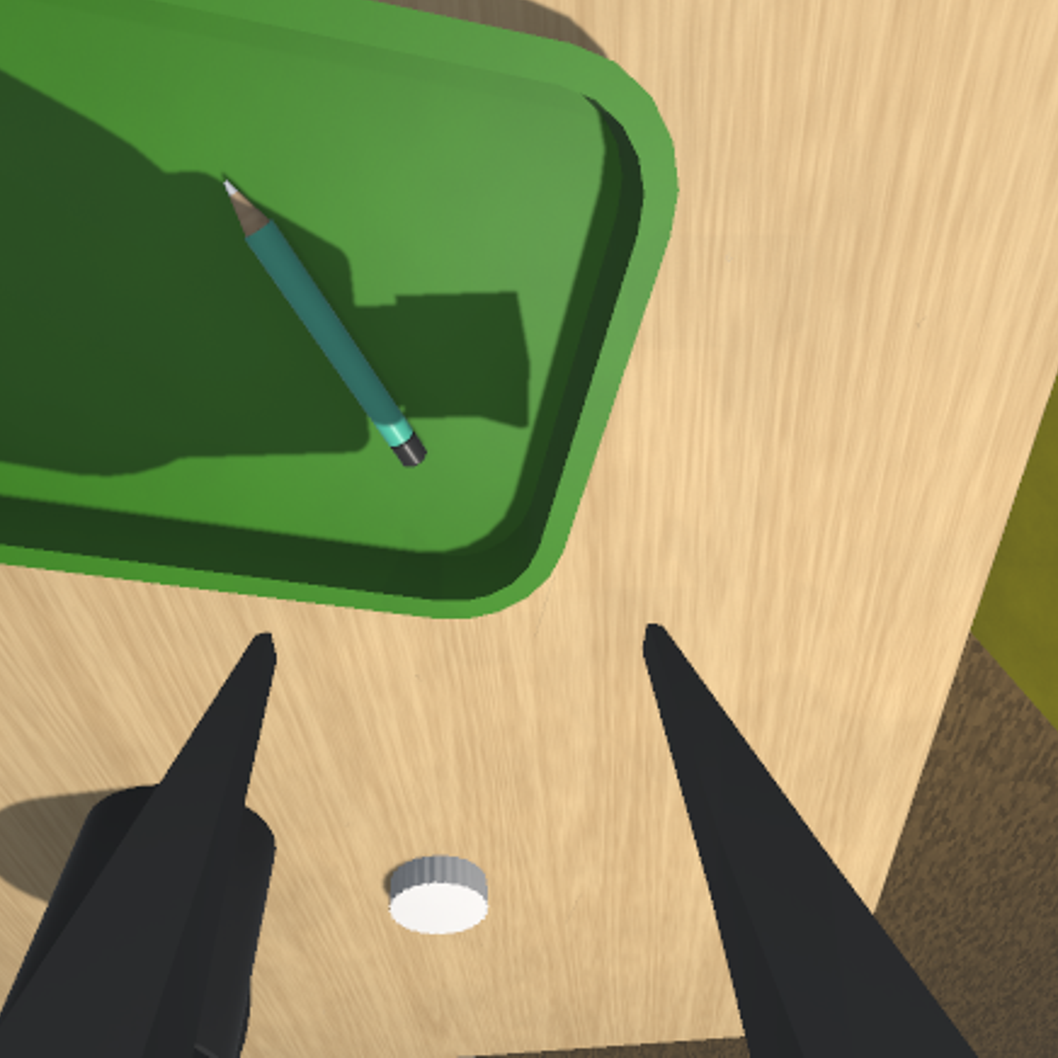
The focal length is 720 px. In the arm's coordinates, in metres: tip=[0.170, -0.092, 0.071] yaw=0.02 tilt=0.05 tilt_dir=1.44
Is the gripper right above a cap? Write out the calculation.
Cap: at (438, 894)
Going straight down, the gripper lands at: (452, 456)
Error right in the picture ≈ -0.013 m
Error up in the picture ≈ -0.231 m
Picture right, in the arm's axes = (cos(yaw), sin(yaw)) = (cos(0.02), sin(0.02)) = (1.000, 0.020)
Picture up, in the arm's axes = (-sin(yaw), cos(yaw)) = (-0.020, 1.000)
Move = error right × picture right + error up × picture up = -0.013 × (1.000, 0.020) + (-0.231) × (-0.020, 1.000) = (-0.008, -0.231) m
Goal = tip + move = (0.170, -0.092) + (-0.008, -0.231) = (0.162, -0.323) m
Length of the move = √((-0.008)² + (-0.231)²) = 0.231 m
Lined up (within 0.02 m)? 0.231 ≥ 0.02, so no
